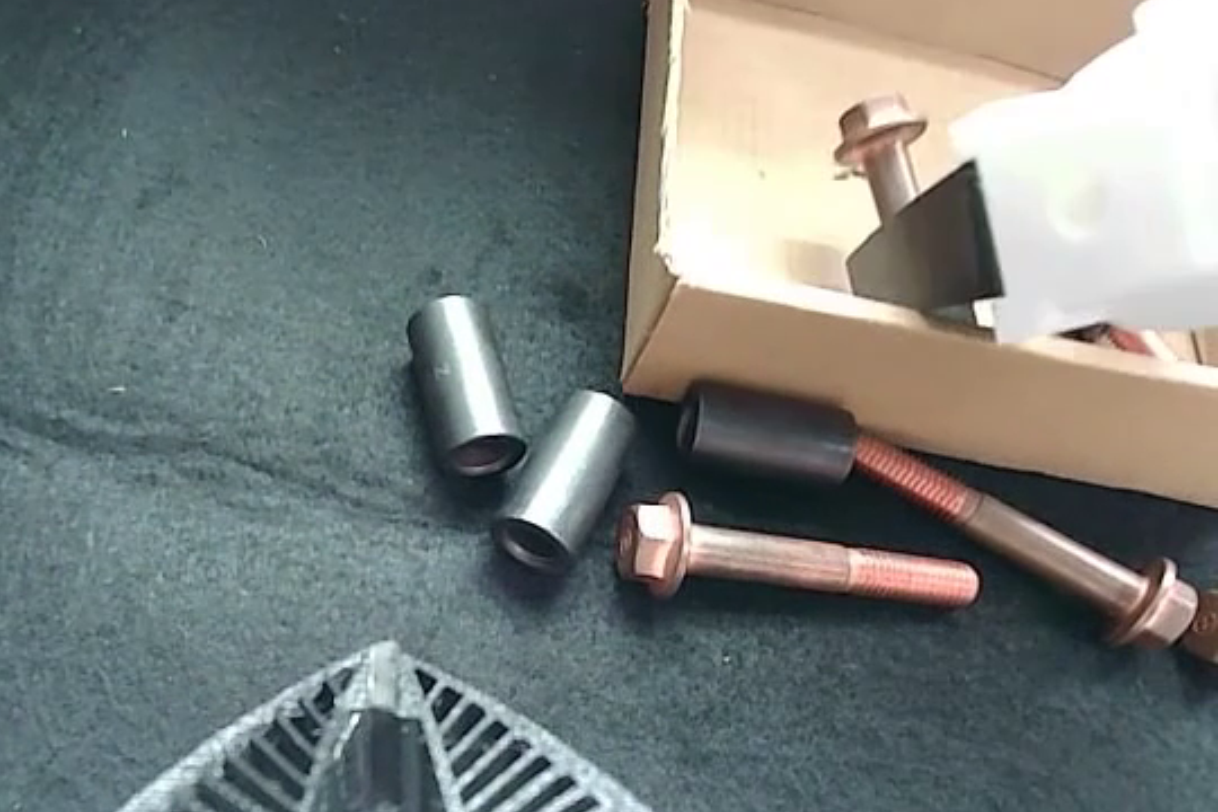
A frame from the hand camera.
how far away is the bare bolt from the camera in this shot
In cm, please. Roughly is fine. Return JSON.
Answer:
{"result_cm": 19}
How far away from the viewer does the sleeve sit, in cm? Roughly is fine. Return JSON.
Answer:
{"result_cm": 20}
